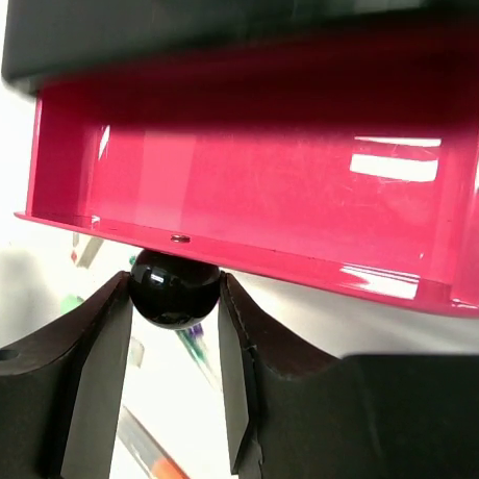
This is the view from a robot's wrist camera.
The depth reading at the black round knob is 5.0 inches.
